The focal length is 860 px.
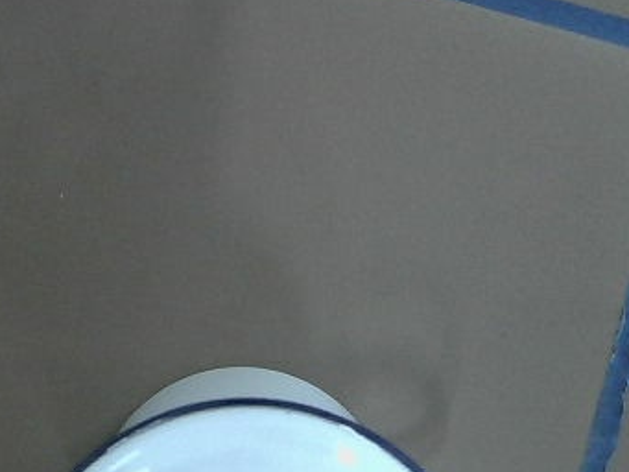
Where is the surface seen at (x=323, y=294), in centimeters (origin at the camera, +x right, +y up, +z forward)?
(0.3, -1.9, 29.2)

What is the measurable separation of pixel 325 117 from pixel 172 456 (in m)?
0.15

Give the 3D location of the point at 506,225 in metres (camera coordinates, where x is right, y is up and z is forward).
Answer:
(0.064, 0.004, 0.299)

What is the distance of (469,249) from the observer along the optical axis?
298 mm

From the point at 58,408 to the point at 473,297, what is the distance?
0.14 meters

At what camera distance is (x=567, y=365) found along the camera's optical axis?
30.1 cm

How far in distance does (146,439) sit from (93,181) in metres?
0.13

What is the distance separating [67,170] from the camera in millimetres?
283

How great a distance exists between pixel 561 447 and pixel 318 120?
13.6cm

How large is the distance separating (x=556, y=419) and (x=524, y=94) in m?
0.11

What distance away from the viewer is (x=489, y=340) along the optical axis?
0.30m

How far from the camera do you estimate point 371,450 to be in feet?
0.61

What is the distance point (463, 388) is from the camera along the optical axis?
29.7cm

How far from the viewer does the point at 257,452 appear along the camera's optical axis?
7.16 inches

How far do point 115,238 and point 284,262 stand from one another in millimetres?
58

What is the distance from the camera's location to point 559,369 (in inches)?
11.85

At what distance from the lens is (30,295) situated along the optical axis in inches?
11.10

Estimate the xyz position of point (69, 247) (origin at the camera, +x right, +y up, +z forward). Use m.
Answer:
(-0.083, -0.004, 0.283)
